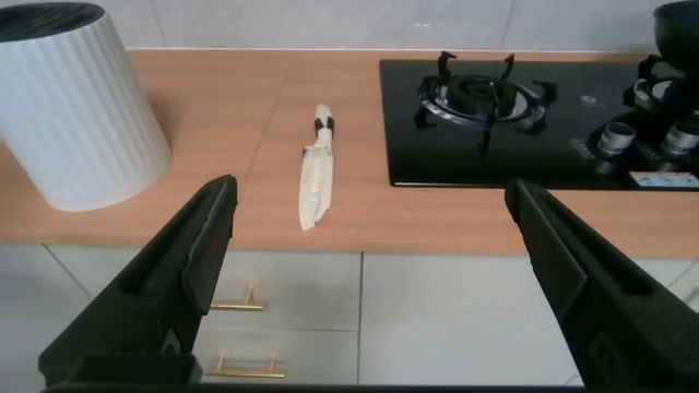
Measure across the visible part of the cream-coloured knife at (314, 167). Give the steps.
Actual size ≈ 4.4 cm
Edges: (300, 167), (332, 169)
Size in the image = √((332 − 300)² + (169 − 167)²) = 32 px
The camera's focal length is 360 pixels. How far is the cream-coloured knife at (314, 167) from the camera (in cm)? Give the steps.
Distance from the camera = focal length × actual size / size in the image = 360 × 4.4 / 32 = 49.5 cm
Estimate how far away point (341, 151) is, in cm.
51.9
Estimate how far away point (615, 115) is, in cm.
60.1
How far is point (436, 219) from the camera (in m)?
0.43
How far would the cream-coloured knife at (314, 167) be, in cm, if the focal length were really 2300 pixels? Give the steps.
Distance from the camera = focal length × actual size / size in the image = 2300 × 4.4 / 32 = 316.2 cm
